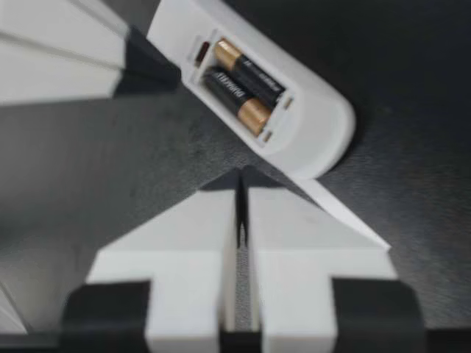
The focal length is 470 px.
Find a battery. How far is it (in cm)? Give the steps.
Location: (243, 69)
Opposite edges: (239, 82), (255, 64)
Span in the image = sqrt((255 - 239)^2 + (82 - 64)^2) = 24 px
Actual span: about 1.3 cm
Depth = focal length * actual span / span in the image = 470 * 1.3 / 24 = 25.5 cm
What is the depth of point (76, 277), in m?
0.400
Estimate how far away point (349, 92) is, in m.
0.230
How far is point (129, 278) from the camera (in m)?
0.064
